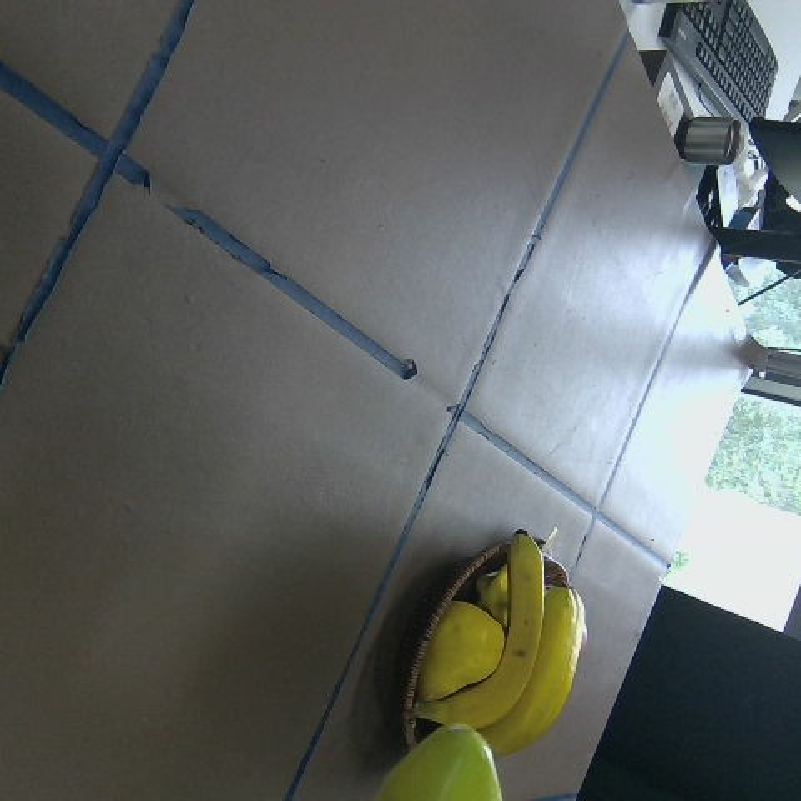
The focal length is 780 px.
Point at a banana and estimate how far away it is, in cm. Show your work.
Position in the image: (543, 700)
Edges: (505, 753), (579, 597)
Apparent span = sqrt((579 - 505)^2 + (753 - 597)^2) = 173 px
Physical span ≈ 16.6 cm
Distance = focal length * physical span / apparent span = 780 * 16.6 / 173 = 74.8 cm
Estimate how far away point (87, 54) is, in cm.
36.3
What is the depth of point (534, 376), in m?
0.772
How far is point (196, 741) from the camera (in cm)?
54.4
